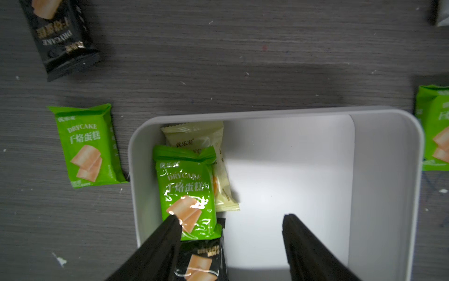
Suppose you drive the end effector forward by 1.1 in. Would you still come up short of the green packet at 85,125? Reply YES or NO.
YES.
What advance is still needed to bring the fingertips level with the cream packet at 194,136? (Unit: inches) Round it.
The cream packet at 194,136: 2 in.
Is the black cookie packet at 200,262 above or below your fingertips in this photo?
The black cookie packet at 200,262 appears below the fingertips in the photo.
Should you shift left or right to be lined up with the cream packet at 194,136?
That's left.
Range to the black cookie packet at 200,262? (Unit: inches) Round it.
Maybe 5 in.
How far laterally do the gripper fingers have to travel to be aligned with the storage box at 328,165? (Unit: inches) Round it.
Should be 4 in right.
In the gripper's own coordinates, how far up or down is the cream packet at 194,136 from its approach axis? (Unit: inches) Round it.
It's 1 in up.
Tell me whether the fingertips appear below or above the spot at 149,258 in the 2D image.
The fingertips appear above the spot at 149,258 in the 2D image.
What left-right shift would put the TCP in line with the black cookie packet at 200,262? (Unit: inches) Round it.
Just about 1 in left.
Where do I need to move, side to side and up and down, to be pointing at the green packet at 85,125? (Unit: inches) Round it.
That's 5 in left and 1 in up.
